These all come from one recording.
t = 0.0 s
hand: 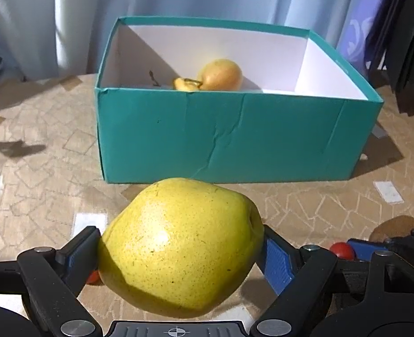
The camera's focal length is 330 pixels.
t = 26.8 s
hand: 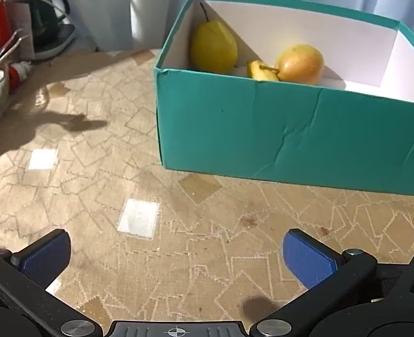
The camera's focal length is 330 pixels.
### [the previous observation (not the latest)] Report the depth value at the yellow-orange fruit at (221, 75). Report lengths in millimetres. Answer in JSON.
{"value_mm": 432}

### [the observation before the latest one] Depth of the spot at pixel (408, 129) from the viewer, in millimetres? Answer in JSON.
{"value_mm": 496}

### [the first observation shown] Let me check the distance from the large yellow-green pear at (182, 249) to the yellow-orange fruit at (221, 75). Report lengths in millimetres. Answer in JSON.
{"value_mm": 355}

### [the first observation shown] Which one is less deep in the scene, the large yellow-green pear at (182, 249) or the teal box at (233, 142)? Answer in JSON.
{"value": "large yellow-green pear"}

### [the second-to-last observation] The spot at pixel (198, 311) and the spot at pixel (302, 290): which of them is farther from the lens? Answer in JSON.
{"value": "spot at pixel (198, 311)"}

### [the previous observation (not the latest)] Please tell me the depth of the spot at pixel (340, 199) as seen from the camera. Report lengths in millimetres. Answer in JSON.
{"value_mm": 355}

